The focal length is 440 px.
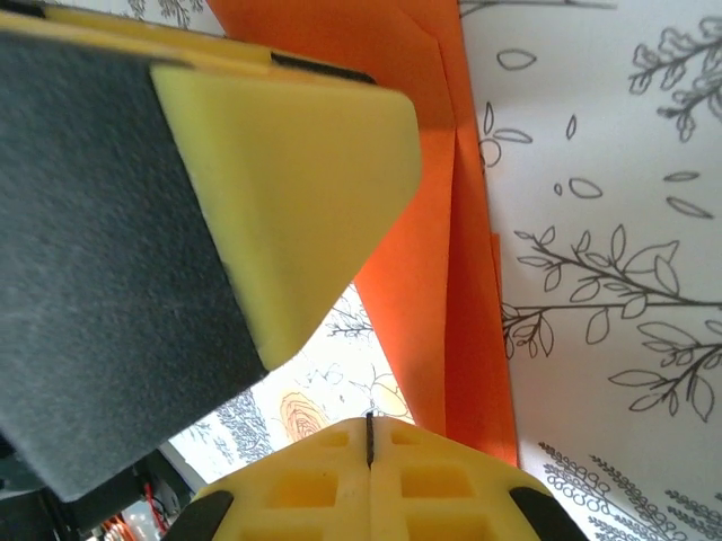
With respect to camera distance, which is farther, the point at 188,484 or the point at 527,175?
the point at 188,484

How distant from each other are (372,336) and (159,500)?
368mm

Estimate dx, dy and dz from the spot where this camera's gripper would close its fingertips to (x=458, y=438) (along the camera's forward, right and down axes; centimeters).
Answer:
(1.2, 2.1, 0.5)

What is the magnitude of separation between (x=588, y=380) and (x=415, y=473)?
3.6 centimetres

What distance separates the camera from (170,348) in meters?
0.048

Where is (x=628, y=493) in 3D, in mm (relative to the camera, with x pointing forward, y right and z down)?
(80, 49, 41)

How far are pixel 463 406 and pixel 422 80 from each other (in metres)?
0.070

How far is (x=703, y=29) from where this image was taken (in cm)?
5.4

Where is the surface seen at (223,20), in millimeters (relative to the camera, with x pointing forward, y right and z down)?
(114, -37, -65)

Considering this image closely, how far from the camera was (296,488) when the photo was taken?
0.233 ft

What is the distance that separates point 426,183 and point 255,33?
62mm

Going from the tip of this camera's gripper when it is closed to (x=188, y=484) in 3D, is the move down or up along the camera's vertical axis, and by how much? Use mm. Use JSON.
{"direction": "down", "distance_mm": 128}

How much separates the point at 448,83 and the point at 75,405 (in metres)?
0.075

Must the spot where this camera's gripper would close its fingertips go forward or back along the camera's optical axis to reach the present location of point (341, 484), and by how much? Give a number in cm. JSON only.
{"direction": "back", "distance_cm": 2.9}

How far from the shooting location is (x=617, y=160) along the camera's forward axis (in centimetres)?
6.5

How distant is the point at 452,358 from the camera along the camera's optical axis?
0.098 m

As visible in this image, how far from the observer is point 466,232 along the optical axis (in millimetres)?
86

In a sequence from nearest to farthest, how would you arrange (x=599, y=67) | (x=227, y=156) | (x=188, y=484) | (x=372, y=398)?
(x=227, y=156)
(x=599, y=67)
(x=372, y=398)
(x=188, y=484)

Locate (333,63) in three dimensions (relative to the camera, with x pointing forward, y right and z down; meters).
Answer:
(0.097, -0.007, -0.046)

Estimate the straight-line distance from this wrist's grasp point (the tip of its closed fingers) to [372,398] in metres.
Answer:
0.034

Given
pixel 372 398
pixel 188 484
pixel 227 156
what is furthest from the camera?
pixel 188 484

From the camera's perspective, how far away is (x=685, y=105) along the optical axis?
0.058m

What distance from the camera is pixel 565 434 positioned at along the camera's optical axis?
0.282ft

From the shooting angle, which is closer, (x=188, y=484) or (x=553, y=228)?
(x=553, y=228)

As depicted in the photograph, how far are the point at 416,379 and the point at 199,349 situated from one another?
69 millimetres

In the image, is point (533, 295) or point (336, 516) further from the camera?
point (533, 295)

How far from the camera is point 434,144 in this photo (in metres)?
0.084
